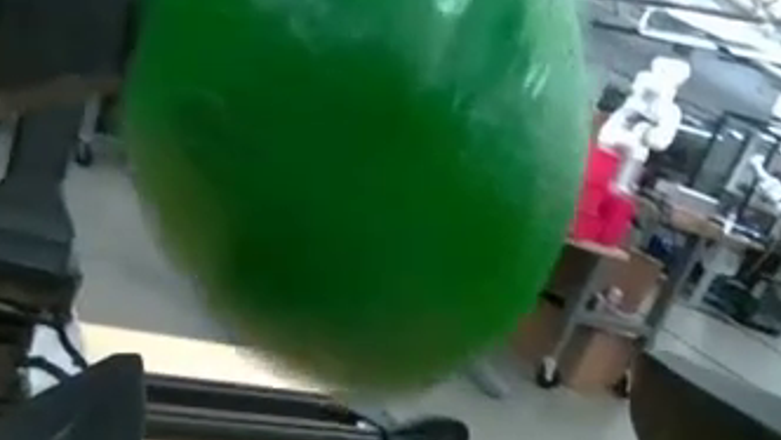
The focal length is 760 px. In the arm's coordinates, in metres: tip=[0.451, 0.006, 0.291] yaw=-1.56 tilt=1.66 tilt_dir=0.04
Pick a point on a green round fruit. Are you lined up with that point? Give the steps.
Green round fruit: at (361, 109)
Where the gripper would land if it went straight down: below the image
Offset right in the image ≈ -0.018 m
Offset up in the image ≈ -0.022 m, ignoring height (the point only appears above the landing spot because of the viewpoint)
Image right, in the arm's axes = (cos(yaw), sin(yaw)) = (cos(-1.56), sin(-1.56)) = (0.011, -1.000)
Image up, in the arm's axes = (-sin(yaw), cos(yaw)) = (1.000, 0.011)
Move = offset right · image right + offset up · image up = -0.018 · (0.011, -1.000) + (-0.022) · (1.000, 0.011) = (-0.022, 0.018) m
Target = tip + move = (0.451, 0.006) + (-0.022, 0.018) = (0.429, 0.024) m
Length of the move = √((-0.022)² + 0.018²) = 0.028 m
Lined up (within 0.02 m)? 0.028 ≥ 0.02, so no
